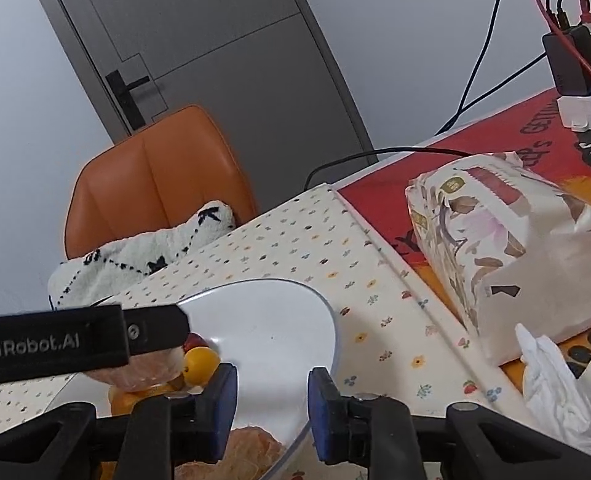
farther target (point (x=366, y=227), point (x=95, y=61)): point (x=95, y=61)
point (x=137, y=263) depth: 0.874 metres
point (x=103, y=288) distance from viewpoint: 0.868 metres
point (x=16, y=440) camera distance: 0.069 metres
3D dist point (x=95, y=61) to point (x=103, y=288): 1.063 metres
